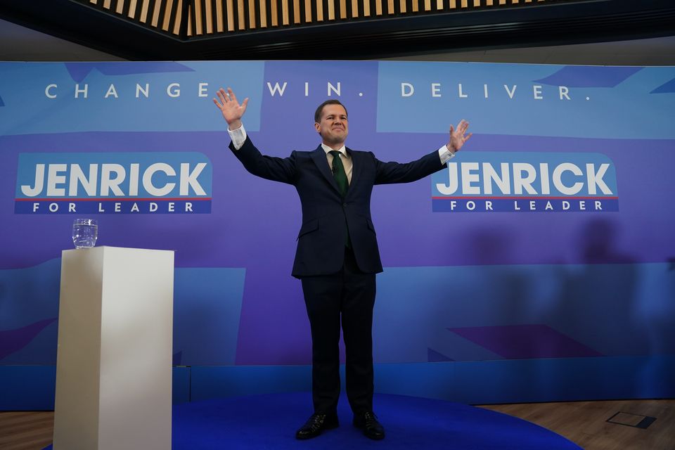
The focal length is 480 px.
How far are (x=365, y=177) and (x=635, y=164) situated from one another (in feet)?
7.98

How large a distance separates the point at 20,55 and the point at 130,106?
1632 mm

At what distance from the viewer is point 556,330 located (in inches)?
132

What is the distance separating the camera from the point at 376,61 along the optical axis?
3641 millimetres

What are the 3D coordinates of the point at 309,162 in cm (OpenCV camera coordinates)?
(-14, -31, 238)

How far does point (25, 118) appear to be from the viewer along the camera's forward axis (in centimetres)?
348

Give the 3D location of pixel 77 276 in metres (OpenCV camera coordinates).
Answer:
(-0.95, 0.19, 1.75)

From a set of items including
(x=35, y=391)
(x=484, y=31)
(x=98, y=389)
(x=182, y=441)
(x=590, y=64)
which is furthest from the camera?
(x=590, y=64)

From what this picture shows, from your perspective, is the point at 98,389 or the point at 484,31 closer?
the point at 98,389

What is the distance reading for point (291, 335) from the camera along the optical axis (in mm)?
3297

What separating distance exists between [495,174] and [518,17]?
124 centimetres

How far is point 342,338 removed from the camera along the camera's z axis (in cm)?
346

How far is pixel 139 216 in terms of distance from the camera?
3.39 m

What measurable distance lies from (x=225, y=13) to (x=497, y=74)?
7.28 ft

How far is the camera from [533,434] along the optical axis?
227 centimetres

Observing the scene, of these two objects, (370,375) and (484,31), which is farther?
(484,31)

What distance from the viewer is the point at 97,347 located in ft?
5.31

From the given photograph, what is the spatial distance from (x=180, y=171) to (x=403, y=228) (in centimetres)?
167

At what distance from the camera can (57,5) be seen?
3383mm

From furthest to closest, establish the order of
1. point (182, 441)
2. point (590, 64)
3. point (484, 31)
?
point (590, 64) > point (484, 31) > point (182, 441)

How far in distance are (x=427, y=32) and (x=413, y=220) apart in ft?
5.09

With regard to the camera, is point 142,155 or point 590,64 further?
point 590,64

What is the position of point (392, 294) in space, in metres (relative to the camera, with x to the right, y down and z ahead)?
(0.39, 0.49, 3.36)
